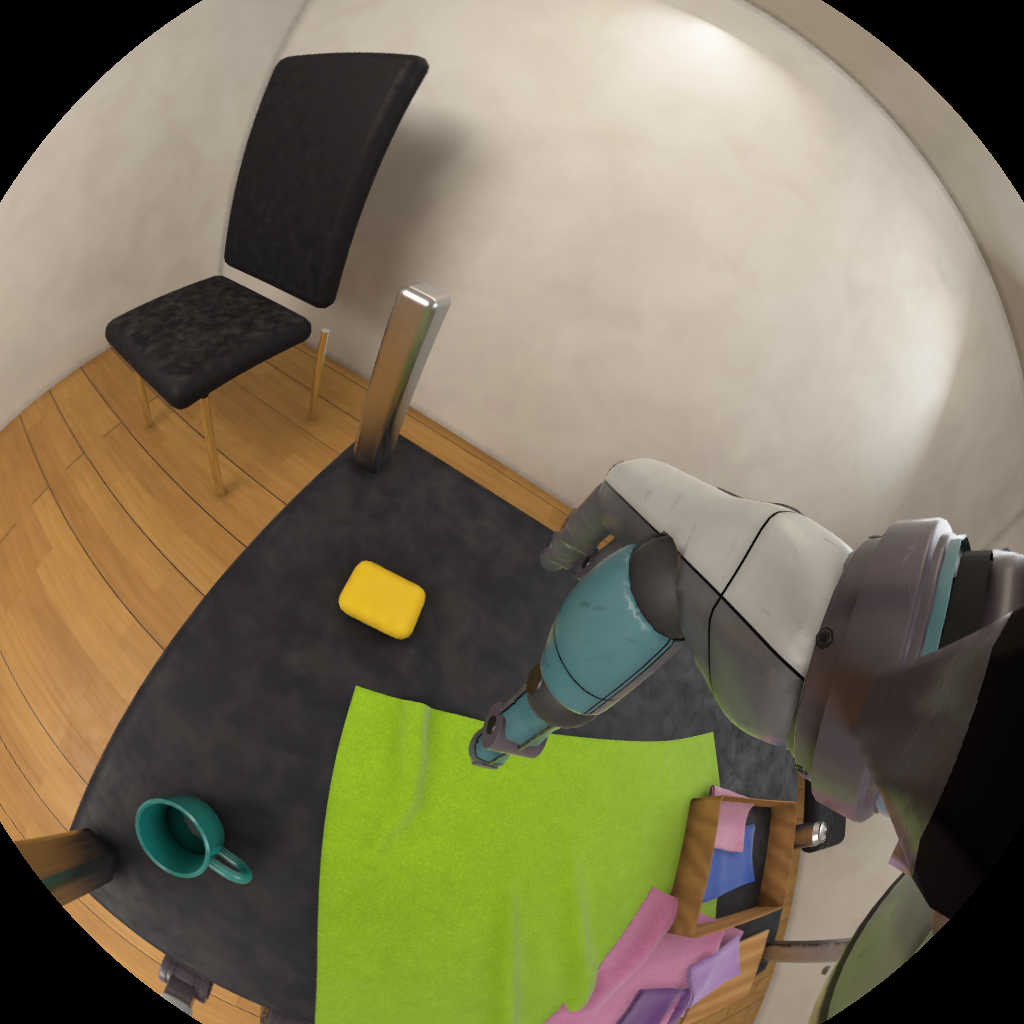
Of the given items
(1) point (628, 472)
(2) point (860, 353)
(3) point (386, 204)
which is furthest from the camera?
(3) point (386, 204)

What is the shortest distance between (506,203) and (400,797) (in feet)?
5.59

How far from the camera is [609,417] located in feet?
5.16

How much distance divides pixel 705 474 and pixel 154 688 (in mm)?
1935

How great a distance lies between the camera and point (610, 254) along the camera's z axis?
1.10 metres

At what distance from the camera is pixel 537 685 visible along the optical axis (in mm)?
116

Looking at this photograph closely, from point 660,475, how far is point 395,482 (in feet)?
1.46

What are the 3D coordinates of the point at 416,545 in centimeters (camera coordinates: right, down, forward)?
(-12.5, 4.4, 46.0)

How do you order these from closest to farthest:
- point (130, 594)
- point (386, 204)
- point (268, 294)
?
point (130, 594)
point (386, 204)
point (268, 294)

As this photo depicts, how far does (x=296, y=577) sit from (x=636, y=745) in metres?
0.50

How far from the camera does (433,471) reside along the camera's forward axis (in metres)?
0.55

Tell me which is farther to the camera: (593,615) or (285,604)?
(285,604)

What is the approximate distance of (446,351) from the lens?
5.216 ft

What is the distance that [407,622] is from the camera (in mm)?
365

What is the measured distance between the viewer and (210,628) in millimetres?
270

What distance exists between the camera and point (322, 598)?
359 millimetres

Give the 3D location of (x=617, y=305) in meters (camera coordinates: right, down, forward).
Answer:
(0.421, -0.824, 1.235)

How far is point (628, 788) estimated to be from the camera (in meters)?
0.37

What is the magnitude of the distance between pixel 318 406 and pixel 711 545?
185.6cm

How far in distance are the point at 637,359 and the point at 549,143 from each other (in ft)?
3.24

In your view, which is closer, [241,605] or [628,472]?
[628,472]

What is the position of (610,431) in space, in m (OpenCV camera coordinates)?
(0.460, -0.376, 1.616)

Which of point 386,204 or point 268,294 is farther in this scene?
point 268,294
